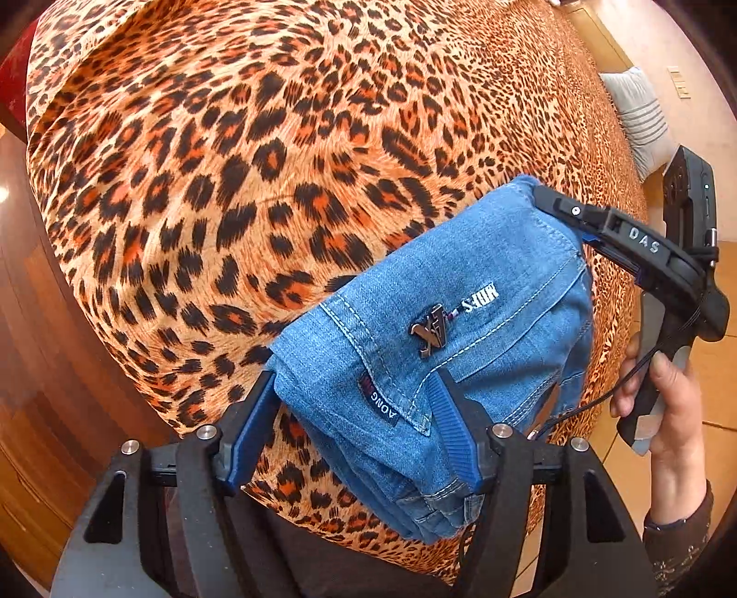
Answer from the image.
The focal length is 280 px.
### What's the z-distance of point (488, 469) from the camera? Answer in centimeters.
6.0 centimeters.

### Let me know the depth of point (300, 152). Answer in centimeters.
Around 12.4 centimeters.

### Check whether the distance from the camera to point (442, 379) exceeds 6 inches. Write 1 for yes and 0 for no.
0

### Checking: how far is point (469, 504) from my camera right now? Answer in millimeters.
Around 112 millimeters.

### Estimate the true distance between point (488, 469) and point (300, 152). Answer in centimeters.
Around 14.9 centimeters, point to point.

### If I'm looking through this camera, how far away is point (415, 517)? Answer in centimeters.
Maybe 11.7 centimeters.

